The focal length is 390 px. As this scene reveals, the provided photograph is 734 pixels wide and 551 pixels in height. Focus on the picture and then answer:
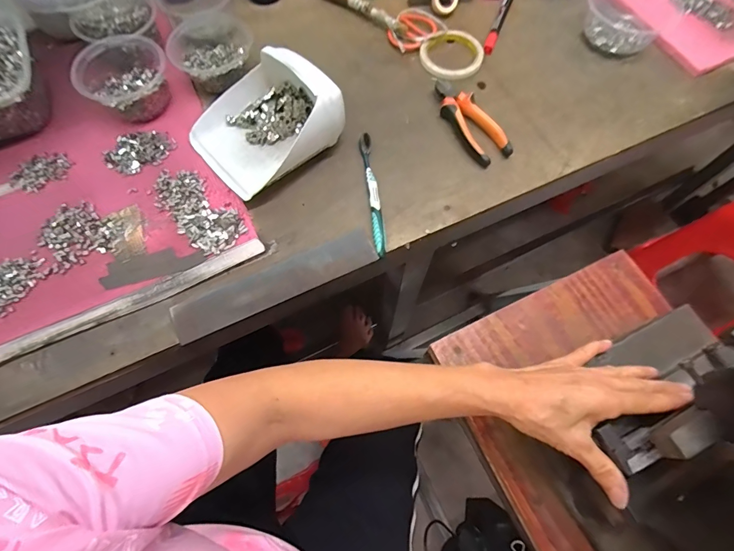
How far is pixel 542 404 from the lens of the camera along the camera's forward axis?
334mm

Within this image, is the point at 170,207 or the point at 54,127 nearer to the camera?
the point at 170,207

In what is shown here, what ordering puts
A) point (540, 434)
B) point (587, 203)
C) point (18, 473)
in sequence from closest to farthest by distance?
1. point (18, 473)
2. point (540, 434)
3. point (587, 203)

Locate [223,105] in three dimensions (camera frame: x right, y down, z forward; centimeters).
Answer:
(-19.1, -22.5, 52.3)

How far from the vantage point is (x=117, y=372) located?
17.26 inches

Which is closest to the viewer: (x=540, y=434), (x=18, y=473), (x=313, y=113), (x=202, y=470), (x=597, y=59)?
(x=18, y=473)

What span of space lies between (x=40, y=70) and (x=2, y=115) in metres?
0.12

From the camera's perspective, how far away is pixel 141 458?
240mm

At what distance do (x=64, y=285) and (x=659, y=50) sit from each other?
2.929 feet

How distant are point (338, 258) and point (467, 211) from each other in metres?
0.18

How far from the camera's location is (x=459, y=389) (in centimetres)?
34.1

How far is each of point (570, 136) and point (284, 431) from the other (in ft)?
1.75

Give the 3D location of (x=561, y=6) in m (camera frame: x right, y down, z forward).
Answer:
(0.329, -0.456, 0.666)

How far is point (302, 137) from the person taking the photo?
0.47m

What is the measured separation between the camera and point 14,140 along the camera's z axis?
1.728 feet

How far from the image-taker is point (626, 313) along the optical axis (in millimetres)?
497

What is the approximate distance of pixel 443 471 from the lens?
1.00 metres

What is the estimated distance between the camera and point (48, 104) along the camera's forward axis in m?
0.53

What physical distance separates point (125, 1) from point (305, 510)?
2.373 ft

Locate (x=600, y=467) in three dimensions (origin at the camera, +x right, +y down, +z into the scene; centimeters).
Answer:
(19.4, 15.9, 32.6)

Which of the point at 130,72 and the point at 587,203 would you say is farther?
the point at 587,203

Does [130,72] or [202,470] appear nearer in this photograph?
[202,470]

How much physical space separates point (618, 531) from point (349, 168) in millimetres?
497
